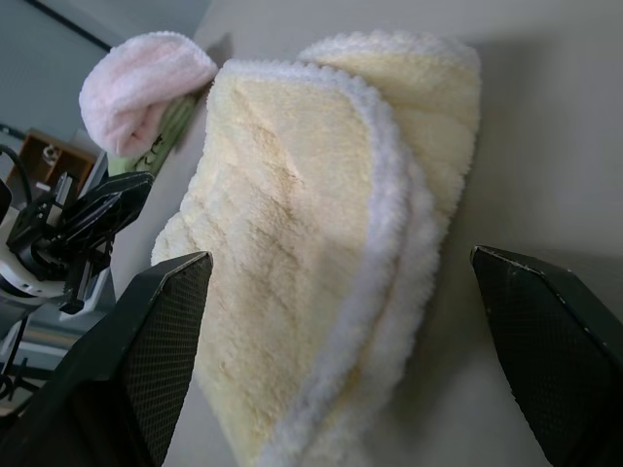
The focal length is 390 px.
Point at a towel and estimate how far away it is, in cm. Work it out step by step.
Position in the image: (154, 68)
Opposite edges: (93, 140), (185, 37)
Size in the image = √((185 − 93)² + (140 − 37)²) = 138 px
True size ≈ 14.6 cm
Depth = focal length × true size ÷ size in the image = 390 × 14.6 ÷ 138 = 41.3 cm
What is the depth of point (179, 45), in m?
0.394
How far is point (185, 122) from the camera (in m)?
0.426
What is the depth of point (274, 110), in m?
0.119
